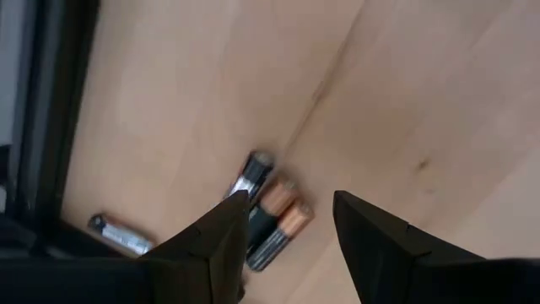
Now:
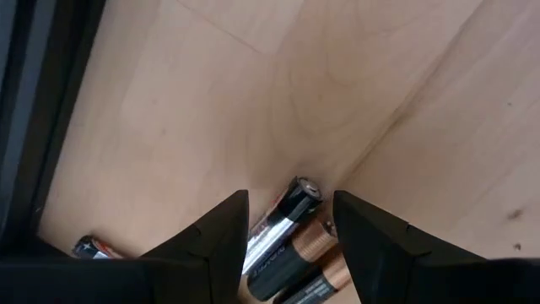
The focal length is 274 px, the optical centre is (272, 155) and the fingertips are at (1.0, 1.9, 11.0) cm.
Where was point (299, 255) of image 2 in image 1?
[266, 211]
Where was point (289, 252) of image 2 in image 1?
[259, 210]
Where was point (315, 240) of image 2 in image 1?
[278, 198]
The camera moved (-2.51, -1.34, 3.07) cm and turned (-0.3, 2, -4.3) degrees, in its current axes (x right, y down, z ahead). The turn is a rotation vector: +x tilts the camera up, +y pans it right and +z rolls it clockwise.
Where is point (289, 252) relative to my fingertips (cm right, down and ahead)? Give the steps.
Same point in image 1: (259, 210)
Lens distortion: small
With the camera's turn undone = (259, 210) rotated by (0.3, -2, 4.3) degrees = (245, 207)
Disparity in y = 207 − 252 = -45 px
Pixels from centre = 207 − 155 = 52 px
Depth = (focal length × move down − pixels from centre × move ahead) / disparity = (274 × (-1.34) − 52 × 3.07) / (-45) = (-367.16 − 159.64) / (-45) = -526.8 / (-45) = 11.7 cm
Right of the camera = (x − centre x) × depth / focal length = (289 − 272) × 11.7 / 274 = 0.7 cm
Down from the camera = (y − centre y) × depth / focal length = (252 − 155) × 11.7 / 274 = 4.1 cm
From the fingertips = (right, down, depth) − fingertips = (0.7, 4.1, 11.7) − (1.0, 1.9, 11.0) = (-0.3, 2.2, 0.7) cm
If I closed now, would that point be between the fingertips? no
